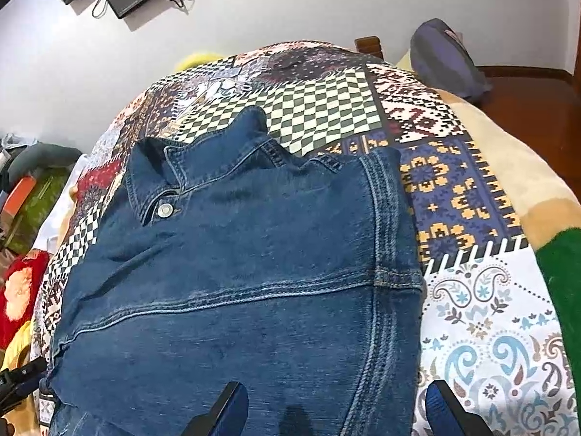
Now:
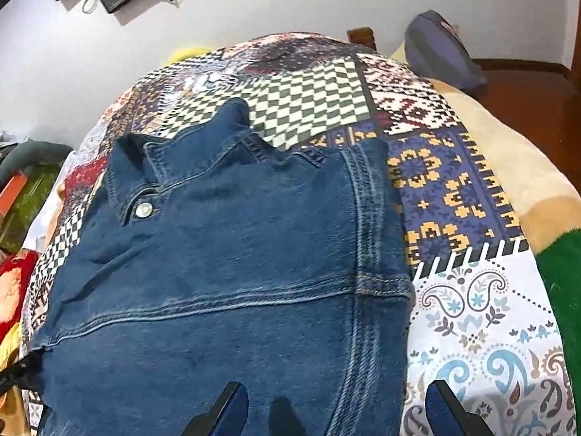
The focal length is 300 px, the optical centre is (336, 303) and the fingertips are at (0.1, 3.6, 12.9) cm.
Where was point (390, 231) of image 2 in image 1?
[404, 231]
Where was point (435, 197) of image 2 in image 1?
[444, 200]
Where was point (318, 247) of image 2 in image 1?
[338, 244]
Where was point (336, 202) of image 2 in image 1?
[355, 203]
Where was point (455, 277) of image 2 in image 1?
[463, 272]
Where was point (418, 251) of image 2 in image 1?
[428, 249]
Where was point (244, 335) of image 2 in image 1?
[269, 324]
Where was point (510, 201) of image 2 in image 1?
[512, 204]
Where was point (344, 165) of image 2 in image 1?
[362, 170]
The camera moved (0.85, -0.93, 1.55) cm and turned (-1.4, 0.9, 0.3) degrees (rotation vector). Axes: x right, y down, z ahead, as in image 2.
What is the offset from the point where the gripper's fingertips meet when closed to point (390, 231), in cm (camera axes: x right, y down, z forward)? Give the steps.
In image 1: (404, 231)
Lens distortion: small
Corrected for the turn = (404, 231) rotated by (1.4, -0.9, -0.3) degrees = (399, 223)
Shift in x = 399 − 390 = 9 px, too small to triangulate
Estimated depth ≈ 16.3 cm
Right of the camera = (x − centre x) × depth ÷ focal length = (390 − 336) × 16.3 ÷ 300 = 2.9 cm
Down from the camera = (y − centre y) × depth ÷ focal length = (231 − 303) × 16.3 ÷ 300 = -3.9 cm
Offset = (right, down, depth) − fingertips = (2.9, -3.9, 16.3) − (0.1, 3.6, 12.9) = (2.8, -7.5, 3.4) cm
If I closed now, would that point be between the fingertips? no
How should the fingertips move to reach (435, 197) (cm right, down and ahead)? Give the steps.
In image 1: (444, 200)
Lens distortion: too large to triangulate
Estimated depth ≈ 18.2 cm
Right of the camera ≈ 6.6 cm
Down from the camera ≈ -7.0 cm
Offset = (right, down, depth) − fingertips = (6.6, -7.0, 18.2) − (0.1, 3.6, 12.9) = (6.5, -10.6, 5.3) cm
If I closed now, would that point be between the fingertips? no
